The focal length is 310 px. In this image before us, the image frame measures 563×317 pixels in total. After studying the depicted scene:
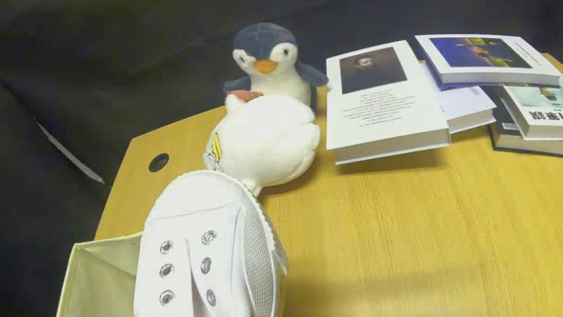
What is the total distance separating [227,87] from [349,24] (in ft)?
1.068

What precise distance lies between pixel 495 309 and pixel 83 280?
50.6cm

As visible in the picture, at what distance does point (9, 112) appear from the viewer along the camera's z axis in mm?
689

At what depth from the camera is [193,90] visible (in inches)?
31.40

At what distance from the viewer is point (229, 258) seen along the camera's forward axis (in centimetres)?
14.0

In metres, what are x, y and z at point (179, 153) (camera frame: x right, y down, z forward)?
(-0.230, -0.018, 0.689)

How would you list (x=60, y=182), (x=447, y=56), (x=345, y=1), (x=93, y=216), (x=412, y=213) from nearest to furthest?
(x=412, y=213) → (x=447, y=56) → (x=345, y=1) → (x=60, y=182) → (x=93, y=216)

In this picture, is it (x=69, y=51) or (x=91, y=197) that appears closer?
(x=69, y=51)

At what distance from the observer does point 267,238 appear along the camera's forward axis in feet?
0.502

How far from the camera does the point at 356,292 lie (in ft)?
1.116

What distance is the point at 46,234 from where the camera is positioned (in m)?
0.755

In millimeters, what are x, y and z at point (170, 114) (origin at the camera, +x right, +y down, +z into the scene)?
(-309, -154, 852)

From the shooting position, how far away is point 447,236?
347mm

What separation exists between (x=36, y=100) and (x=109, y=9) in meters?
0.430

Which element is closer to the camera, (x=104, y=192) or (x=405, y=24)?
(x=405, y=24)

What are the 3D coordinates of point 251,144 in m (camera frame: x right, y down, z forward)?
(-0.043, -0.024, 0.448)

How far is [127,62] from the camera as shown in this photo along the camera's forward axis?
70.4 centimetres

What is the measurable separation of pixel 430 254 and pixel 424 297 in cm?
6.2

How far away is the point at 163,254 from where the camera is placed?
5.98 inches

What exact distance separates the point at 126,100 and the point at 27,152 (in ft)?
1.255

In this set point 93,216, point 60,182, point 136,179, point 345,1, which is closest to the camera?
point 345,1

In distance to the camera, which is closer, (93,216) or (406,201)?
(406,201)

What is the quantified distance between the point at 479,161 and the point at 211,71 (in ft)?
2.068
